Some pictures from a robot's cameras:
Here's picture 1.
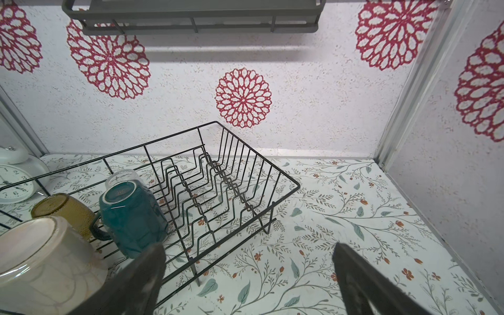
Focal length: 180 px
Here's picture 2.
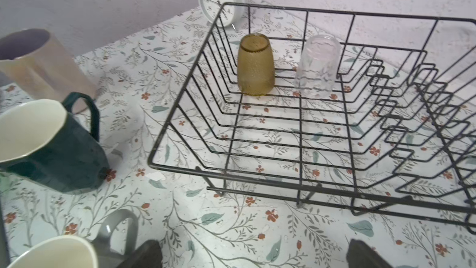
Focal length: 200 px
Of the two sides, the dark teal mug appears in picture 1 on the left.
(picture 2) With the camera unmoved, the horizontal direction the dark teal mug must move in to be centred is right.
